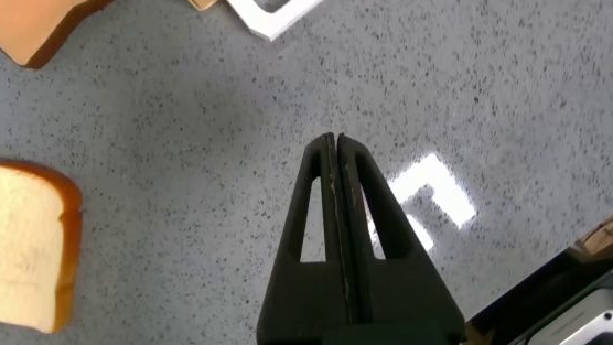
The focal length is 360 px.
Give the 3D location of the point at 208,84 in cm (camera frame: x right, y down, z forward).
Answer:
(-8.0, -7.3, 29.1)

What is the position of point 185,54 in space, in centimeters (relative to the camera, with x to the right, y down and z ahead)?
(-9.9, -9.6, 28.7)

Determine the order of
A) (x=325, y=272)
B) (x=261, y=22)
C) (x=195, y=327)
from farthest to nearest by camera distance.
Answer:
(x=195, y=327)
(x=261, y=22)
(x=325, y=272)

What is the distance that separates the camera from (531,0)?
11.27 inches

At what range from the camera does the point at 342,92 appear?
0.29 metres

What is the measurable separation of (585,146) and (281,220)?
270 millimetres

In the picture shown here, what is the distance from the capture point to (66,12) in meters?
0.26

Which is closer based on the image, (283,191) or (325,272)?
(325,272)

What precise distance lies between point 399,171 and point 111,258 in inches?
10.24

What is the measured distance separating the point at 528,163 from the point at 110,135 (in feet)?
1.17

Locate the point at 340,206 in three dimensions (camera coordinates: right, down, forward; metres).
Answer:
(0.009, 0.009, 0.098)

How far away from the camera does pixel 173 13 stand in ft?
0.93

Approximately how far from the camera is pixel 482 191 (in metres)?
0.31

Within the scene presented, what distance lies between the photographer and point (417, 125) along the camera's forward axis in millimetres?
298

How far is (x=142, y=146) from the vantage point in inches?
11.69

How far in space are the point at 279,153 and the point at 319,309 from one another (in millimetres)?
233

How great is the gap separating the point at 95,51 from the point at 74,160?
0.304 ft

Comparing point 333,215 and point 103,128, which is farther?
point 103,128

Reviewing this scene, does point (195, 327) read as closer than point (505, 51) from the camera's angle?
No

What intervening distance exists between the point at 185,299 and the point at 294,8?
257 mm

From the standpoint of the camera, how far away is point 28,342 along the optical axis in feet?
1.04

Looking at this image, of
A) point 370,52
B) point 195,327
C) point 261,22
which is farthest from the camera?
point 195,327

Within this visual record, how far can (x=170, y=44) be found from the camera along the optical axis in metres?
0.29
